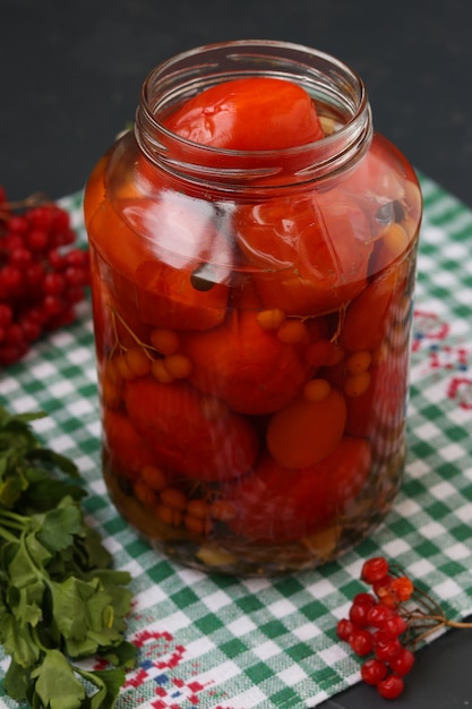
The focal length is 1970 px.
The red tomato at pixel (x=249, y=116) or the jar mouth at pixel (x=243, y=65) bigger?
Larger one: the jar mouth.
How about the glass jar at pixel (x=252, y=322), does it exceed 14 cm across? Yes or no?
no
What's the z-distance of the jar mouth at pixel (x=243, y=65) from the camera?
Somewhere near 73.4 cm.
Please, the length of the glass jar at pixel (x=252, y=322)?
Somewhere around 18.8 cm.
